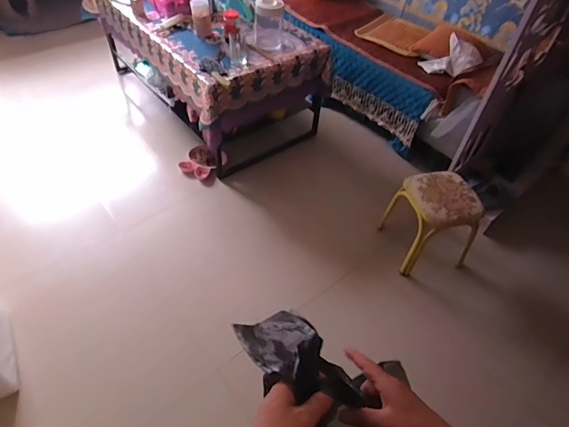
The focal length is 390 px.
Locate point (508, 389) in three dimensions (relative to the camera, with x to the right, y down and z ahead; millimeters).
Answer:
(886, 697, 1542)

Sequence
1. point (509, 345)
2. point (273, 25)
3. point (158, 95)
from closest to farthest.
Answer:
1. point (509, 345)
2. point (273, 25)
3. point (158, 95)

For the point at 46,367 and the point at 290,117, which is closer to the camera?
the point at 46,367

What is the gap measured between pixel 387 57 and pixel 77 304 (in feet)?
6.218

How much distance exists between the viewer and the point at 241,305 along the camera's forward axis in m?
1.896

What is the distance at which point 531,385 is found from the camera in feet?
5.116

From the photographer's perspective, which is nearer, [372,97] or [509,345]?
[509,345]

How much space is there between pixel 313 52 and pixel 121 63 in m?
1.338

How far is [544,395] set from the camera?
1.539 m

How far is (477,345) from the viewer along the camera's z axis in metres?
1.623

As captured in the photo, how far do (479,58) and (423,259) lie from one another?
1.105m

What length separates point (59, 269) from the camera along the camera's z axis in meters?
1.636

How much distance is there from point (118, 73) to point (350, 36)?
59.28 inches

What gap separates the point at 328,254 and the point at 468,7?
1579 millimetres

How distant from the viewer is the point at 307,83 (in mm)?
2093

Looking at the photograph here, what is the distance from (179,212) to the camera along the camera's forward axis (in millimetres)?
1910

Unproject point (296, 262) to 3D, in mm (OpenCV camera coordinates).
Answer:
(64, 253, 1999)

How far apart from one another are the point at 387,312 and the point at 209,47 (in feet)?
4.919

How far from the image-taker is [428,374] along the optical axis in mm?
1764

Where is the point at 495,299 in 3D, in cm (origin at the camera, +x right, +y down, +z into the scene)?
(92.0, 37.4, 169.7)

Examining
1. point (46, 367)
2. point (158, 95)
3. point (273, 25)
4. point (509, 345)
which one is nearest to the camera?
point (46, 367)

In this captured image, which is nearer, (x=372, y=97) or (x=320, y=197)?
(x=320, y=197)

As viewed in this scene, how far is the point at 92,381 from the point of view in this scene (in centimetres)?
142.3
